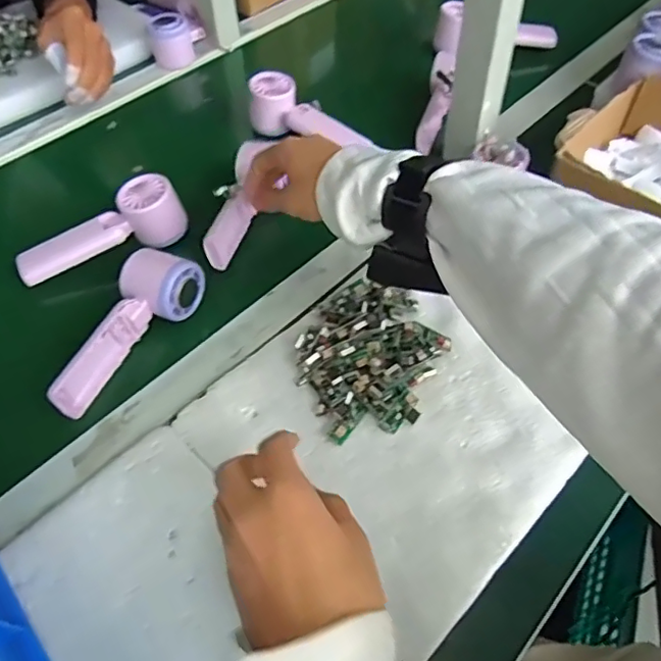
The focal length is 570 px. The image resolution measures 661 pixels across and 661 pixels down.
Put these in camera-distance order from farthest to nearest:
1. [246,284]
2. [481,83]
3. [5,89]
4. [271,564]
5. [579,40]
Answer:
[579,40]
[5,89]
[246,284]
[481,83]
[271,564]

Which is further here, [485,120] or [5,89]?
[5,89]

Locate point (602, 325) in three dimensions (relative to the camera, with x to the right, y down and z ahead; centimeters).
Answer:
(14.0, -0.2, 29.3)

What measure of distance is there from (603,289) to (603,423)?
71 mm

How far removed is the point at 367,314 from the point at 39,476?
28.7 cm

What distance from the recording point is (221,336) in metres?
0.49

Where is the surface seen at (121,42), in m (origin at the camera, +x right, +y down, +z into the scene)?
(-0.289, -0.399, 0.789)

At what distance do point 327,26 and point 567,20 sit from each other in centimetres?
53.4

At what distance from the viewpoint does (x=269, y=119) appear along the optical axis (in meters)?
0.69

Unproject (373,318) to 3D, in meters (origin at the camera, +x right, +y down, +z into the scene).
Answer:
(0.037, -0.010, 0.491)

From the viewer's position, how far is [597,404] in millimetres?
301

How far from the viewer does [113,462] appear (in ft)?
1.42

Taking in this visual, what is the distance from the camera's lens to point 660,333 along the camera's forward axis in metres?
0.27

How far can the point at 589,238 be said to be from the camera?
0.30 m

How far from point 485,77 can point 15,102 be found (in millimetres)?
580

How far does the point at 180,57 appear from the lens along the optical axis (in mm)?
795

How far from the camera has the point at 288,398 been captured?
0.46 metres

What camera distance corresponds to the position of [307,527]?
0.28 meters

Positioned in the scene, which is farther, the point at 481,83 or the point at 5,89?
the point at 5,89

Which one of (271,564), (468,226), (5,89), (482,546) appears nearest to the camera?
(271,564)

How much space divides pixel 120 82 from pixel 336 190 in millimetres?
530

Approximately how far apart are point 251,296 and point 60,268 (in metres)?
0.20
